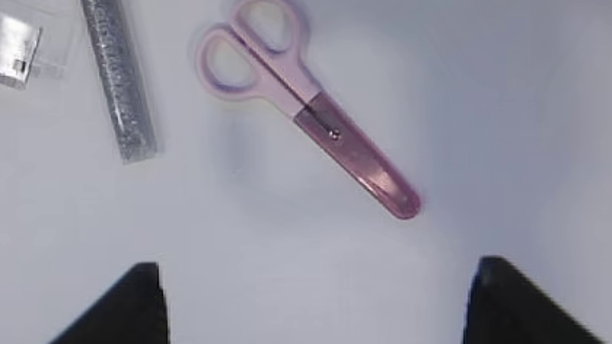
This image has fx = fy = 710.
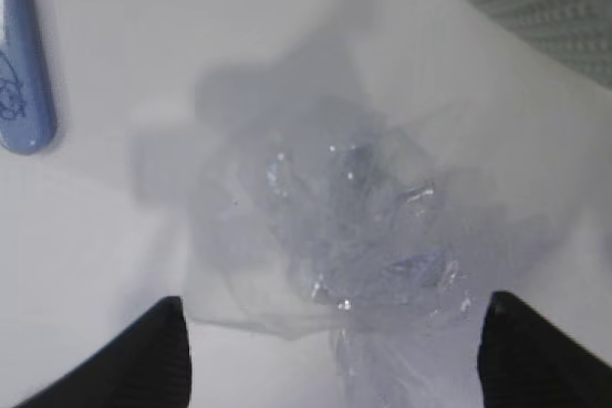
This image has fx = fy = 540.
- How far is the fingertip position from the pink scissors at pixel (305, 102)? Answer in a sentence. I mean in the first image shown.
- I estimate 7.8 in.
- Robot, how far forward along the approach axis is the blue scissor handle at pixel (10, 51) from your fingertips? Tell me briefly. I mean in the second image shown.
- Approx. 2.1 in.
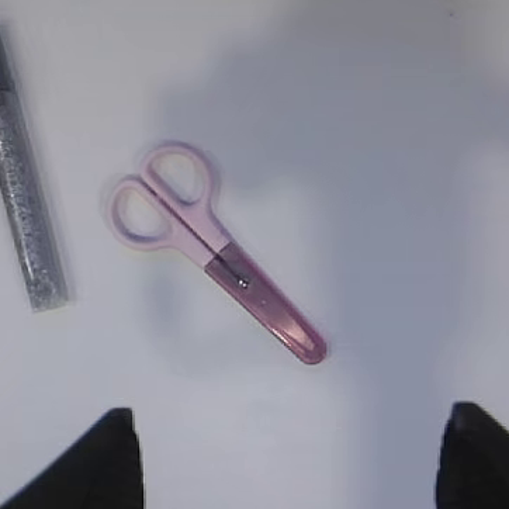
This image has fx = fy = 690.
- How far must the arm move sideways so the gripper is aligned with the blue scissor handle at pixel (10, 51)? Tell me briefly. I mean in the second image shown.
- About 3.4 in to the left.
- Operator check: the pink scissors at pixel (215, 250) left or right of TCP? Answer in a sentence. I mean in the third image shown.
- I'm going with left.
